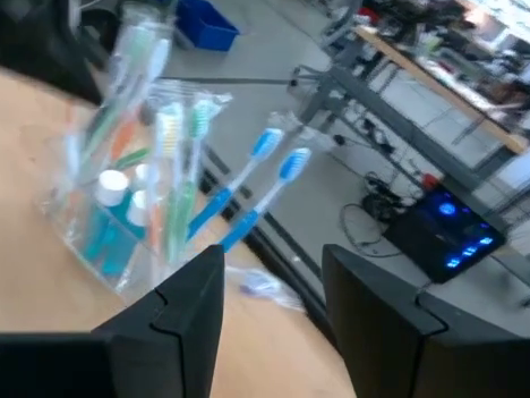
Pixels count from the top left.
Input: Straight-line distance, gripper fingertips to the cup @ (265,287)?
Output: 0.313 m
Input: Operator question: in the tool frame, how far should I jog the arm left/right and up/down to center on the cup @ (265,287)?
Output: 0.020 m right, then 0.183 m down
